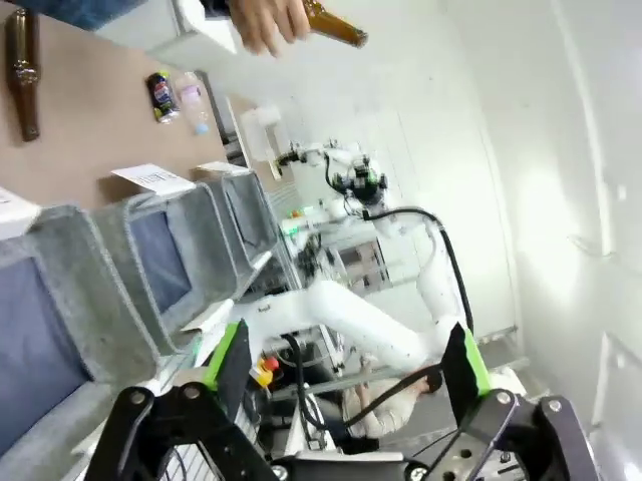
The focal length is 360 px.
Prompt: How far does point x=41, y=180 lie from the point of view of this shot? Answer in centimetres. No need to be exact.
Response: 38 centimetres

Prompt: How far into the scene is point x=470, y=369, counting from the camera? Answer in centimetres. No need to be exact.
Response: 11 centimetres

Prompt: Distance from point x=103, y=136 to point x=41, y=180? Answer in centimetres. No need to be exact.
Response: 19 centimetres

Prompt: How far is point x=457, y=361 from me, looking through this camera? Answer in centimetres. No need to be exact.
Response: 12 centimetres

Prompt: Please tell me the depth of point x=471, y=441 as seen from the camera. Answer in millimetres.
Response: 76 millimetres

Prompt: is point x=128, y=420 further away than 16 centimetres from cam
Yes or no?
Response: no

